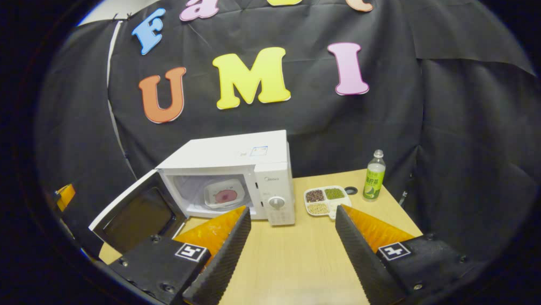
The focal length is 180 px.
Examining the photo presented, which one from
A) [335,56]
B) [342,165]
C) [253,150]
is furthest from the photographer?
[342,165]

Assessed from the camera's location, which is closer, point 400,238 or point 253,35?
point 400,238

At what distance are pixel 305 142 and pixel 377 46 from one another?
713 mm

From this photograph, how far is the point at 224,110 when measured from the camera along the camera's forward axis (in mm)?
839

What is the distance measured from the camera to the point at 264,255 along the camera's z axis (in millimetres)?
402

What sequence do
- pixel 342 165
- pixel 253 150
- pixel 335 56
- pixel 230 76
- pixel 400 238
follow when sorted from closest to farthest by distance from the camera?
pixel 400 238 < pixel 253 150 < pixel 335 56 < pixel 230 76 < pixel 342 165

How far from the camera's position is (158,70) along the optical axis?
658mm

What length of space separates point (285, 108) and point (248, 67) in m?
0.301

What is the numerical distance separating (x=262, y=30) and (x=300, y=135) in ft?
2.134

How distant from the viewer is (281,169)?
399 mm

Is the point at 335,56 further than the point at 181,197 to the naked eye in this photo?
Yes

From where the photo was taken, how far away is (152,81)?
0.711 m

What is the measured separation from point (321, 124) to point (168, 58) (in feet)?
2.985

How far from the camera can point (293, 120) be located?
81.5 centimetres

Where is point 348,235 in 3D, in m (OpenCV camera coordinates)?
(0.054, 0.070, 0.102)

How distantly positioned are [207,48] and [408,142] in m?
1.282

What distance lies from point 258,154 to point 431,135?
0.953m

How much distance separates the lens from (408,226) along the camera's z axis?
349mm

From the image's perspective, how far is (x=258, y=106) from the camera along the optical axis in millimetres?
813

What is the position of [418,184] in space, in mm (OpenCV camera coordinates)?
(954, 264, 795)

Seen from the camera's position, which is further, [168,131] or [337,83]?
[168,131]

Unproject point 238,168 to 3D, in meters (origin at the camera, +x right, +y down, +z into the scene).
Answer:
(-0.084, 0.046, 0.434)

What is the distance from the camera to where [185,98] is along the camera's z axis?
780mm
